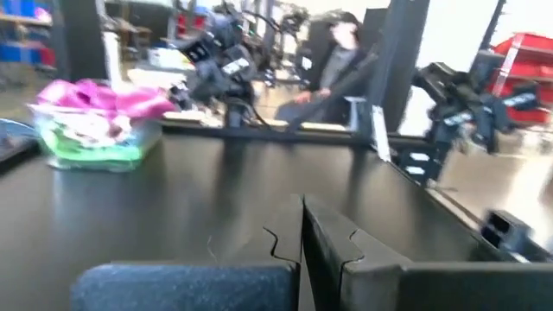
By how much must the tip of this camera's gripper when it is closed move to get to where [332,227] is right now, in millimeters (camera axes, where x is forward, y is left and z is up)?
(-35, -4, 1)

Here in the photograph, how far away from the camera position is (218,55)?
0.530 m

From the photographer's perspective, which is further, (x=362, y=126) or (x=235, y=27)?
(x=362, y=126)

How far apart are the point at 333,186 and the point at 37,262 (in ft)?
1.412

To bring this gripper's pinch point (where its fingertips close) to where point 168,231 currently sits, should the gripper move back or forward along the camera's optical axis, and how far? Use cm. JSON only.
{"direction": "forward", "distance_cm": 24.5}

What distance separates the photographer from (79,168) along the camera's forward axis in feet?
1.563

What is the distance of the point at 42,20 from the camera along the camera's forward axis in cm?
361.6

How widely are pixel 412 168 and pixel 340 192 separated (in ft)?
1.068

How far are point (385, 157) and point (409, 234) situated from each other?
303mm

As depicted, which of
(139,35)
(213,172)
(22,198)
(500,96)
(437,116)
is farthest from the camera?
(139,35)

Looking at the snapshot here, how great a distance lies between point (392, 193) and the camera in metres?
0.530

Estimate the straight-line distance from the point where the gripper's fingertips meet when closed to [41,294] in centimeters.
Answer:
29.2

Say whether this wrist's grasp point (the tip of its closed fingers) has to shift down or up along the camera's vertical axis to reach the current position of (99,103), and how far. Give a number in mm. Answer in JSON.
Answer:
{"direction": "up", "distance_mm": 116}

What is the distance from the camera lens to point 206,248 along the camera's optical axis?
33.4cm

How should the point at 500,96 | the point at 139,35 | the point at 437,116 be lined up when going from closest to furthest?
1. the point at 500,96
2. the point at 437,116
3. the point at 139,35

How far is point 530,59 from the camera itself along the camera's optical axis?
2.415 metres

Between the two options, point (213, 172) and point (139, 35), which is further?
point (139, 35)

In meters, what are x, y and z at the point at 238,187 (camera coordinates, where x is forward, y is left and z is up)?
(0.481, 0.070, -0.049)

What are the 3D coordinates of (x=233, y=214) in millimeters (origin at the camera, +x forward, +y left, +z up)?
(403, 65, -81)

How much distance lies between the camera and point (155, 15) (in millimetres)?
3557

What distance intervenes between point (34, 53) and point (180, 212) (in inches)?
189.74

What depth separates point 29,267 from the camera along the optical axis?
0.281 metres

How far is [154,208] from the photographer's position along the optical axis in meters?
0.396

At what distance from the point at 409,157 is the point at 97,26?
3109mm

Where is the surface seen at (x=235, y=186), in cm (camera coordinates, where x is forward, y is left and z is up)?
(48.3, 7.4, -4.8)

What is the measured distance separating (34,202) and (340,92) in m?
0.648

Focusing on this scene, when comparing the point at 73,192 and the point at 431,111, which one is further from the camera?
the point at 431,111
